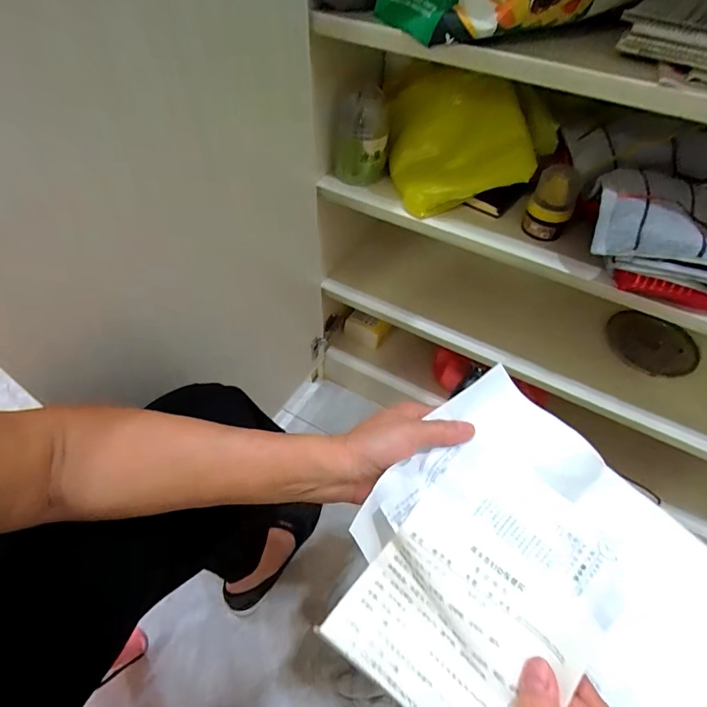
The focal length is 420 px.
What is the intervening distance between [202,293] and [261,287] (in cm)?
10.2

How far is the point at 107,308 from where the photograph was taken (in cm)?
70.3

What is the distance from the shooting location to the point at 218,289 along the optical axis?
73.1 centimetres

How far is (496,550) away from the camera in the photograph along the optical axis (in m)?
0.283

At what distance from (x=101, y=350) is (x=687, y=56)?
0.878 metres

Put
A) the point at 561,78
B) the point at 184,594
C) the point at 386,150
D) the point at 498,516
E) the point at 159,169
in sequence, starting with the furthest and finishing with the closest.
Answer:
1. the point at 184,594
2. the point at 386,150
3. the point at 159,169
4. the point at 561,78
5. the point at 498,516

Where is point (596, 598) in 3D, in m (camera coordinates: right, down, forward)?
(0.181, 0.181, 0.311)

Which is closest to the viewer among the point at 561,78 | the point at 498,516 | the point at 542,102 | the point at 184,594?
the point at 498,516

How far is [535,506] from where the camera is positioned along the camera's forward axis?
0.308m

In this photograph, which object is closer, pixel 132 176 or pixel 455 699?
pixel 455 699

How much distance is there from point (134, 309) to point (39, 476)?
0.478 m

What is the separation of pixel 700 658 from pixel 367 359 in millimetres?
739

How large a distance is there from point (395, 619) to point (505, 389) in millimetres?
195

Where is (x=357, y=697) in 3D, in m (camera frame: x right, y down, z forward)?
(0.007, 0.525, 0.643)

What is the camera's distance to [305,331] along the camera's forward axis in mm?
853

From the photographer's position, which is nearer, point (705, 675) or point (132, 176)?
point (705, 675)

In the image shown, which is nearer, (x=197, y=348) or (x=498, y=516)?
(x=498, y=516)

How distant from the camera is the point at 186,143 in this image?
40.3cm

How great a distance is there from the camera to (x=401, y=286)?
806 mm

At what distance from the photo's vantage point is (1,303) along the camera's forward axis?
651 millimetres

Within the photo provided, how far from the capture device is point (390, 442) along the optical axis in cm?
32.9

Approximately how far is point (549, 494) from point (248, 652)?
0.625m

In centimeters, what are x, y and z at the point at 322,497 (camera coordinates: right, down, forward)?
(-2.5, 11.6, 33.8)
